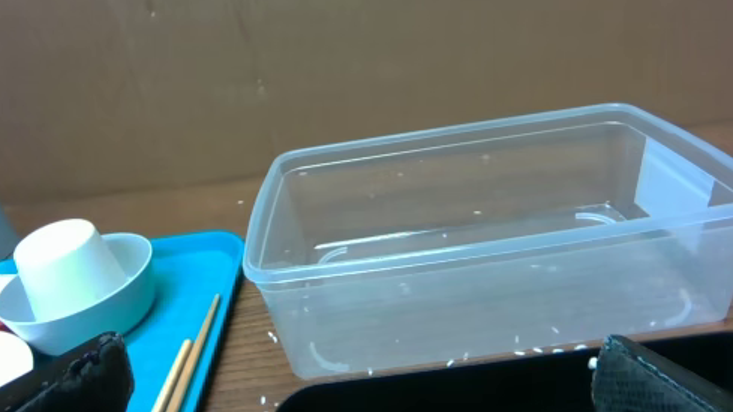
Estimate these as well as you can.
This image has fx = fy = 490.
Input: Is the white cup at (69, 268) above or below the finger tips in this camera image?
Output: above
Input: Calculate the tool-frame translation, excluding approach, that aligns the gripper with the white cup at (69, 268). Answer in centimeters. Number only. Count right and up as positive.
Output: -21.8, -13.7
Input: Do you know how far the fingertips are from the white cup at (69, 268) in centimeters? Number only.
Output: 34.4
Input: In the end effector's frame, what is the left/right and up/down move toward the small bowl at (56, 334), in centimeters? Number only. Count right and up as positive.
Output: -22.2, -17.6
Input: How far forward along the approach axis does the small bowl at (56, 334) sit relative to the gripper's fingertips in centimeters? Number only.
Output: 20.0
